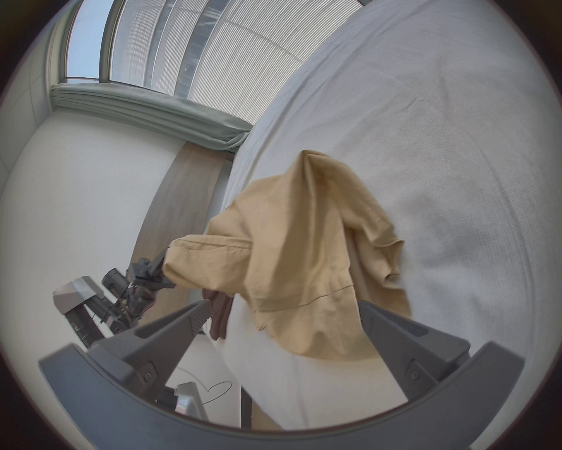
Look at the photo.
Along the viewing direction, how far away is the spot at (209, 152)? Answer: Approximately 117.5 centimeters.
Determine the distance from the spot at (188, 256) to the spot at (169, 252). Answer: Approximately 4.0 centimeters.
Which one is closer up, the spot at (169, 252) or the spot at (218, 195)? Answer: The spot at (169, 252).
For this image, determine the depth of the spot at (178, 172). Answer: Approximately 98.5 centimeters.
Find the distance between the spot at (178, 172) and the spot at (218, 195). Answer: Approximately 36.6 centimeters.
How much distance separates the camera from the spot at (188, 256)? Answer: Approximately 23.2 centimeters.
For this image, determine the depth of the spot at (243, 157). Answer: Approximately 89.4 centimeters.
